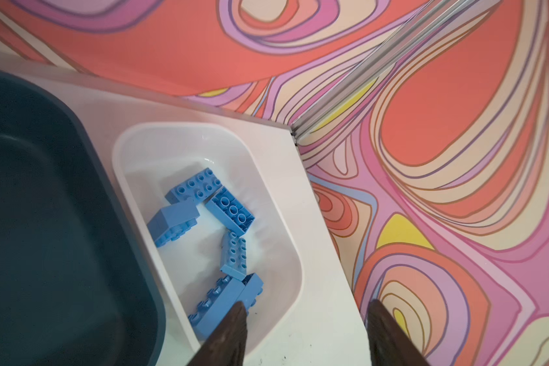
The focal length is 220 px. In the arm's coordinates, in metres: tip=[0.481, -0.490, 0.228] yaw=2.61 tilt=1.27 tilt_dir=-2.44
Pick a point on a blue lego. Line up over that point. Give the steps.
Blue lego: pixel (222, 205)
Spot straight below the gripper: (142, 349)
Error right in the picture ≈ 0.029 m
Error up in the picture ≈ 0.153 m
Picture right, in the arm's axes = (cos(yaw), sin(yaw)) = (cos(2.61), sin(2.61)) = (-0.862, 0.507)
Picture up, in the arm's axes = (-sin(yaw), cos(yaw)) = (-0.507, -0.862)
Move = error right · picture right + error up · picture up = 0.029 · (-0.862, 0.507) + 0.153 · (-0.507, -0.862) = (-0.103, -0.117) m
New position = tip + move = (0.481, -0.490) + (-0.103, -0.117) = (0.378, -0.607) m
Distance to move = √((-0.103)² + (-0.117)²) = 0.156 m
Lined up before the move (within 0.02 m)? 0.156 ≥ 0.02, so no
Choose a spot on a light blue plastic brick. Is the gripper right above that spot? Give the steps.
Light blue plastic brick: pixel (201, 186)
Spot straight below the gripper: (142, 349)
Error right in the picture ≈ -0.004 m
Error up in the picture ≈ 0.167 m
Picture right, in the arm's axes = (cos(yaw), sin(yaw)) = (cos(2.61), sin(2.61)) = (-0.862, 0.507)
Picture up, in the arm's axes = (-sin(yaw), cos(yaw)) = (-0.507, -0.862)
Move = error right · picture right + error up · picture up = -0.004 · (-0.862, 0.507) + 0.167 · (-0.507, -0.862) = (-0.081, -0.146) m
New position = tip + move = (0.481, -0.490) + (-0.081, -0.146) = (0.400, -0.636) m
Distance to move = √((-0.081)² + (-0.146)²) = 0.167 m
Lined up (within 0.02 m)? 0.167 ≥ 0.02, so no
